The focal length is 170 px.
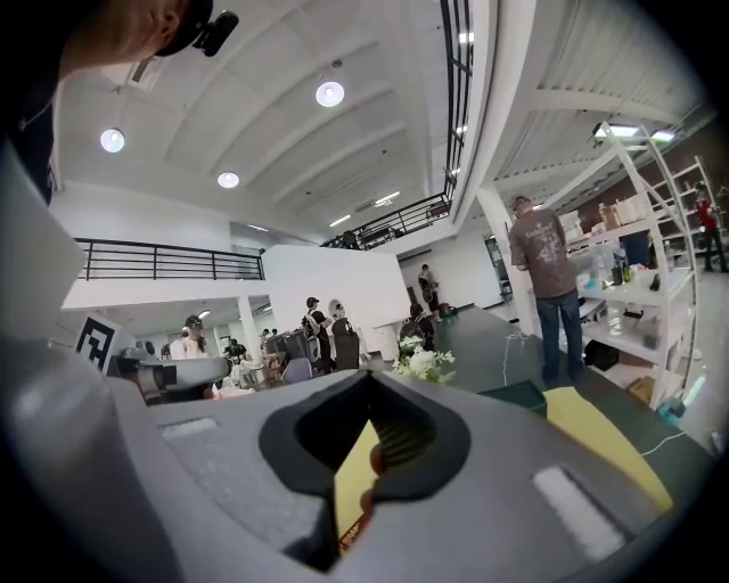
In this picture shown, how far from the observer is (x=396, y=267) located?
3.55 m

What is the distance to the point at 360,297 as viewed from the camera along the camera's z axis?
12.149ft

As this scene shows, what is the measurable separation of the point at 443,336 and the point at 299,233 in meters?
6.12

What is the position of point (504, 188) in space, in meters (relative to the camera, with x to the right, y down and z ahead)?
(2.436, -1.768, 2.386)

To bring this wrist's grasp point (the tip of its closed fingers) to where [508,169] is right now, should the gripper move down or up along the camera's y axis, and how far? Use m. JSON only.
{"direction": "up", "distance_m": 2.105}

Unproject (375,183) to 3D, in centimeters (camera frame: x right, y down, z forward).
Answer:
(24.3, -400.1, 614.4)

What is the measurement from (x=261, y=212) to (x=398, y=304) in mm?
5443

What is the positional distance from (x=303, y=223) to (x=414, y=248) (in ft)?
15.45

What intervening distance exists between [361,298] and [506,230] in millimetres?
2923

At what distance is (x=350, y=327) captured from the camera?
160.4 cm

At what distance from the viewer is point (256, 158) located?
3.72m

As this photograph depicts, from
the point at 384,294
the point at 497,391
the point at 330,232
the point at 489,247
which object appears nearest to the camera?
the point at 497,391

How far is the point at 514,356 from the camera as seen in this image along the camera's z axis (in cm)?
167.9

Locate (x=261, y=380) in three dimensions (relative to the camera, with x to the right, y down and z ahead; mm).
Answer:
(-2622, 2312, 3483)

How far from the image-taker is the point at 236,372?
2.85 meters

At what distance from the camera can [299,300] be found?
414.3 centimetres

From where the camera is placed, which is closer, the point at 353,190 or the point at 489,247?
the point at 489,247

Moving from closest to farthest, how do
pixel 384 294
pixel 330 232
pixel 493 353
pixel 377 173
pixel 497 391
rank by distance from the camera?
1. pixel 497 391
2. pixel 493 353
3. pixel 384 294
4. pixel 377 173
5. pixel 330 232

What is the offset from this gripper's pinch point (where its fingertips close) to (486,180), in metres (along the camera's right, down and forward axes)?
(1.741, -1.611, 1.899)

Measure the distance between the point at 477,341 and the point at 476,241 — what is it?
367.2cm

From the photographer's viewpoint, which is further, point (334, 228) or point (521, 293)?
point (334, 228)

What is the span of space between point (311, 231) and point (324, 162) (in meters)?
2.99

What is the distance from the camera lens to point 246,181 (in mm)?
4272

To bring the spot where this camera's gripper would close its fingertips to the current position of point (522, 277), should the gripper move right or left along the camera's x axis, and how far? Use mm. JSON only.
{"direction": "right", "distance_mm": 2178}

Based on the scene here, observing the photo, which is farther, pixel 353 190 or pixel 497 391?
pixel 353 190

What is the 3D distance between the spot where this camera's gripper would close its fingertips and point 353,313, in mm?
3673

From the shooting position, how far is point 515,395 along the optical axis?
389 mm
